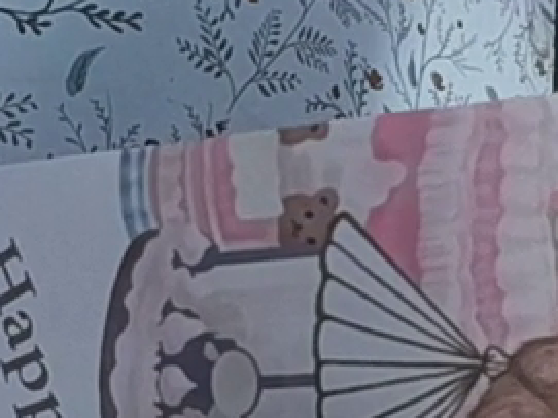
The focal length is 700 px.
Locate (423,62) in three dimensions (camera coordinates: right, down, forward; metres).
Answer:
(0.080, -0.080, 0.377)

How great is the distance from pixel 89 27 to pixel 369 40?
159 mm

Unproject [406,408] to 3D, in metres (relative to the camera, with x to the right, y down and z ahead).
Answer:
(0.021, 0.032, 0.109)

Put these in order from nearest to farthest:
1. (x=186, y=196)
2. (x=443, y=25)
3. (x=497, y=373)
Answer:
(x=497, y=373)
(x=186, y=196)
(x=443, y=25)

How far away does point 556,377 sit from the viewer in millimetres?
102

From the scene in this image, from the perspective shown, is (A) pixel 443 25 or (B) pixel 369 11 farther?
(A) pixel 443 25

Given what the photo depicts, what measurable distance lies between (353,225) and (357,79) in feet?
0.744

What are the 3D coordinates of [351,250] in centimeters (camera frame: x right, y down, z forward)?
(1.2, 0.7, 11.8)

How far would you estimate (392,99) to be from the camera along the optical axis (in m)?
0.349

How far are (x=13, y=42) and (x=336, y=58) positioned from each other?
0.525 feet

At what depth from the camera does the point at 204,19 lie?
0.920 feet

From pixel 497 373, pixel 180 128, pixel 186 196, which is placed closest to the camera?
pixel 497 373

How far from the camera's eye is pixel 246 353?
12.1cm

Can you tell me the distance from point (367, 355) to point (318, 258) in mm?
19

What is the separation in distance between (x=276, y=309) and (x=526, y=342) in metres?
0.042

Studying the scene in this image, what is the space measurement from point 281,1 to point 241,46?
0.130 ft

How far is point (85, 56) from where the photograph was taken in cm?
23.9

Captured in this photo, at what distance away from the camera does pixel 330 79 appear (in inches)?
12.62

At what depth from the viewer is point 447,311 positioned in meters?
0.110

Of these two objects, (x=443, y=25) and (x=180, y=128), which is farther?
(x=443, y=25)

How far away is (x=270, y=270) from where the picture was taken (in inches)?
4.86

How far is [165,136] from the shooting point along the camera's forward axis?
253mm
